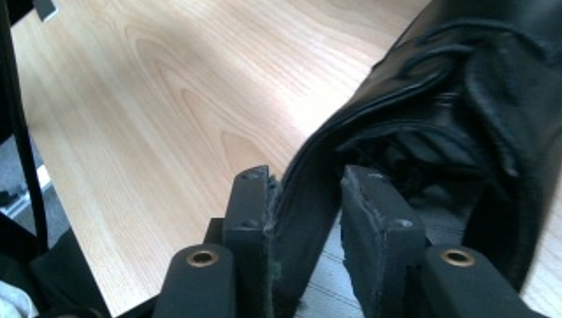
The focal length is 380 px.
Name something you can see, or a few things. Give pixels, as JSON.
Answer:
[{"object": "heel wall", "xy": [301, 204]}]

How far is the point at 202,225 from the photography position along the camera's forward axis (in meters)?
0.239

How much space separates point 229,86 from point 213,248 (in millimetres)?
227

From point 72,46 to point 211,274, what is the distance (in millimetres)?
388

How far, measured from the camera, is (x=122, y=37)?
0.355m

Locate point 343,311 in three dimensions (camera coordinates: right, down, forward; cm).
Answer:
(3.2, 7.8, 19.1)

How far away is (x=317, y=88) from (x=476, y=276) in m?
0.208

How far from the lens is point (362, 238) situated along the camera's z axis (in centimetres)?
8.4

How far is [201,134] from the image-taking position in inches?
10.77

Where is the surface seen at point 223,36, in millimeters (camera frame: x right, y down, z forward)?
(-46, -99, 314)

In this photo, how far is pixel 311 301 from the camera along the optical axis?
19.7cm

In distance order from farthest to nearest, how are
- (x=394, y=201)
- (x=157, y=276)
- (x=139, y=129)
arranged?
(x=139, y=129), (x=157, y=276), (x=394, y=201)

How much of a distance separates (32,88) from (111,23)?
0.098m

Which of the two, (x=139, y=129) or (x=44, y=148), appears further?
(x=44, y=148)

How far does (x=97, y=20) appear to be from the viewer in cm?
38.2

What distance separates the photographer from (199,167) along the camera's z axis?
26.0cm

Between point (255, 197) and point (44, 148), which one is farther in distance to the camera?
point (44, 148)

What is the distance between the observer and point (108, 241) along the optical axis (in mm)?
256
